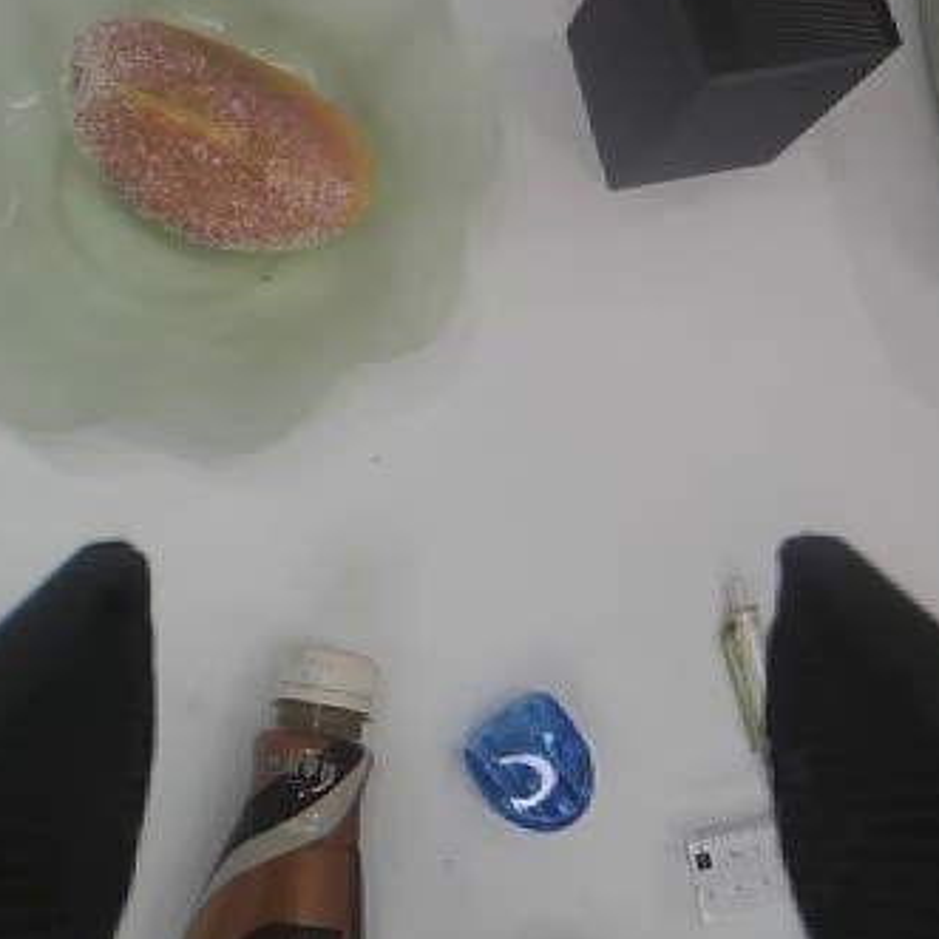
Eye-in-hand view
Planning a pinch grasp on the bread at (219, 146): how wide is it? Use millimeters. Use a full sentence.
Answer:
The real width of the bread at (219, 146) is roughly 65 millimeters.
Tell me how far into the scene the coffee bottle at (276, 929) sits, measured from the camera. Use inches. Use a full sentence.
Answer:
The distance between the lens and the coffee bottle at (276, 929) is 15.9 inches.
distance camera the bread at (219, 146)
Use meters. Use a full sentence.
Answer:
From the lens, the bread at (219, 146) is about 0.461 meters away.
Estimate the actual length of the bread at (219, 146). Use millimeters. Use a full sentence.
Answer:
The true length of the bread at (219, 146), not its pixel size, is 109 millimeters.
